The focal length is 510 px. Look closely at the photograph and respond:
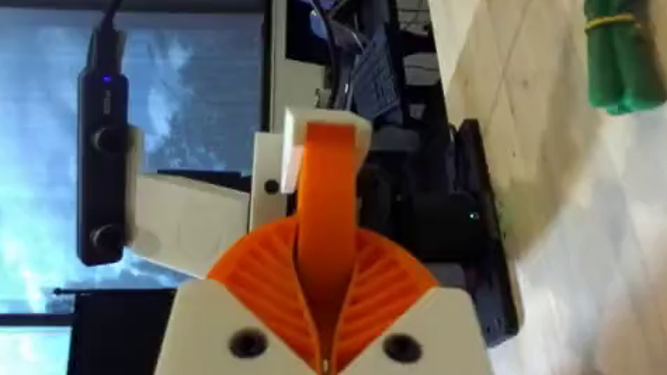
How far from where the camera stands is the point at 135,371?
157.5 cm

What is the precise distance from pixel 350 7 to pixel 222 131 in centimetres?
136.0

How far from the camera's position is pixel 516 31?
40.1 centimetres

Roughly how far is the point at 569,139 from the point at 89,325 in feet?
5.46

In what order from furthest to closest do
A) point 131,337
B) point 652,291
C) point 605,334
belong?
point 131,337 → point 605,334 → point 652,291

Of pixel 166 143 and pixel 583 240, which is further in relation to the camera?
pixel 166 143

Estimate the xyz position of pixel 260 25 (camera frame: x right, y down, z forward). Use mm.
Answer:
(-339, -746, 2374)

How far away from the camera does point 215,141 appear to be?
2.22 meters

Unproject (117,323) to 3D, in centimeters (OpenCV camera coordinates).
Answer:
(-70.0, 44.1, 162.1)

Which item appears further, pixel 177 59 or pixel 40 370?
pixel 177 59

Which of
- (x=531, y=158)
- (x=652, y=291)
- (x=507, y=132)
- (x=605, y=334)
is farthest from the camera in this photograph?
(x=507, y=132)

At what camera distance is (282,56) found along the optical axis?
222.9cm

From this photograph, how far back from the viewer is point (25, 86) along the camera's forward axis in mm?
2239

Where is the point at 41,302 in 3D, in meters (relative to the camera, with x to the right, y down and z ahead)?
(-1.184, 0.467, 2.016)

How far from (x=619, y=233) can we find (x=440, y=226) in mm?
157

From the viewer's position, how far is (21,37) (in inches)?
90.55

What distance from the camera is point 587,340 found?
306 millimetres

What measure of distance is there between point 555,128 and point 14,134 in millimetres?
2404

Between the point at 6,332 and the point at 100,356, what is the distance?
0.71 metres

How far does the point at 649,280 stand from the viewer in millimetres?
257

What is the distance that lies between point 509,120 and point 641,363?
208 mm

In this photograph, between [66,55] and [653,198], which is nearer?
[653,198]

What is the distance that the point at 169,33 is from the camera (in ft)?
7.73
